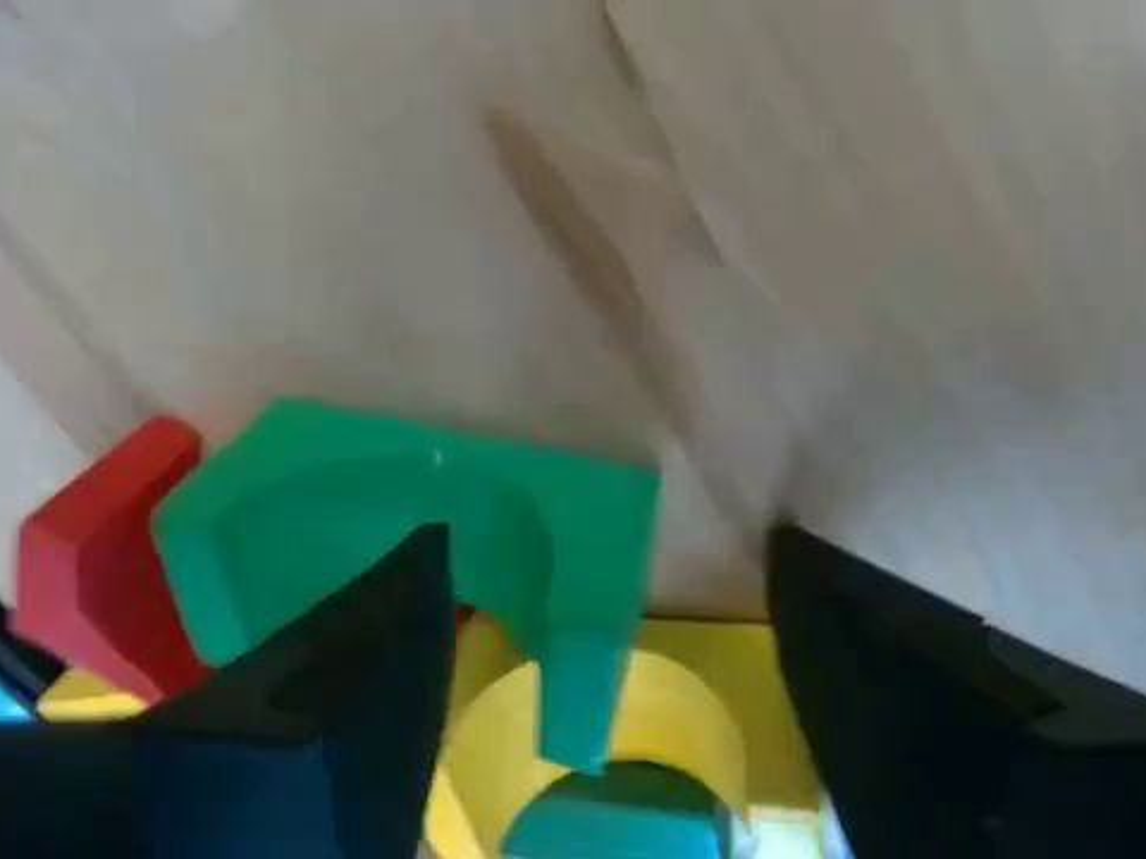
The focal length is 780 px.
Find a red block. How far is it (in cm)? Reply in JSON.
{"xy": [111, 573], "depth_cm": 11.4}
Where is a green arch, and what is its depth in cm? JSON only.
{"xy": [337, 490], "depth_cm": 10.9}
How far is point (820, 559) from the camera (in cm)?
9.3
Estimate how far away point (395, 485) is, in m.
0.109
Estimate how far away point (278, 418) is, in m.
0.117
